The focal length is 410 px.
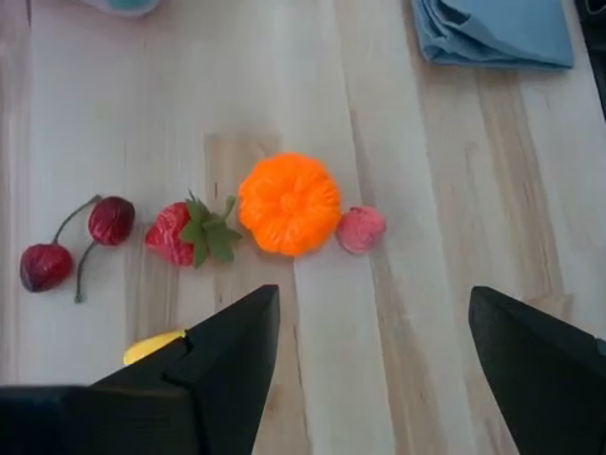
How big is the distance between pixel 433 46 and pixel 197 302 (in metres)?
0.210

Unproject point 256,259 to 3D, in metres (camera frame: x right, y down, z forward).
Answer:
(-0.024, 0.018, 0.226)

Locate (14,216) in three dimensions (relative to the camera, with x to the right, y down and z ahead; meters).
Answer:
(-0.145, -0.005, 0.218)

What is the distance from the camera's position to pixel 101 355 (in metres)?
0.209

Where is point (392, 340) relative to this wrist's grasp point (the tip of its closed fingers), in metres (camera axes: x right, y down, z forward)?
(0.030, 0.044, 0.118)

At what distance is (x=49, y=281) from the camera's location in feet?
0.662

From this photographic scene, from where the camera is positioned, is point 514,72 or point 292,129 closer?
point 292,129

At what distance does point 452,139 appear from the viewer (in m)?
0.255

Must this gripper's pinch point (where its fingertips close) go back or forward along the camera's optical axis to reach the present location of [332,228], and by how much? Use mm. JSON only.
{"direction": "forward", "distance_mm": 97}

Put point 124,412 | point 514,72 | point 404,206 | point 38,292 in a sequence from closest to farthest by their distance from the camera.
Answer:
point 124,412 < point 38,292 < point 404,206 < point 514,72

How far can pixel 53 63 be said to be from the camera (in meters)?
0.236

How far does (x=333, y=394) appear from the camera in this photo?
218mm

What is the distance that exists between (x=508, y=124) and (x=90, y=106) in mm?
254

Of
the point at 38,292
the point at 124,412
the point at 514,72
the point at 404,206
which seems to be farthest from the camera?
the point at 514,72

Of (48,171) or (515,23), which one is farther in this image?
(515,23)

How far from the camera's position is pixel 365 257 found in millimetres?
233

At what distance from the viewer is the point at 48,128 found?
228 millimetres

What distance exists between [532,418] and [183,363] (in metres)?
0.065

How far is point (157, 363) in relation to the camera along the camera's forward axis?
67 millimetres

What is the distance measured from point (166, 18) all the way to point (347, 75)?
11.2cm

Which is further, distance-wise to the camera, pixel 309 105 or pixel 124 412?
pixel 309 105

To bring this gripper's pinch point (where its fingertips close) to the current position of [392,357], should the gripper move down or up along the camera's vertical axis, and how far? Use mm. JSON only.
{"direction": "down", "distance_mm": 52}

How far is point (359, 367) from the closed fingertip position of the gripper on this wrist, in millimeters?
127

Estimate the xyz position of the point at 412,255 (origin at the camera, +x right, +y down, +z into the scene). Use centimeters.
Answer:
(6.5, 1.7, 23.7)

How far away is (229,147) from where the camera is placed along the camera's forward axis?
23.7cm

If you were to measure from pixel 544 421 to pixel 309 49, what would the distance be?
0.784 feet

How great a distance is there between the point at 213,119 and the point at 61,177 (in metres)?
0.085
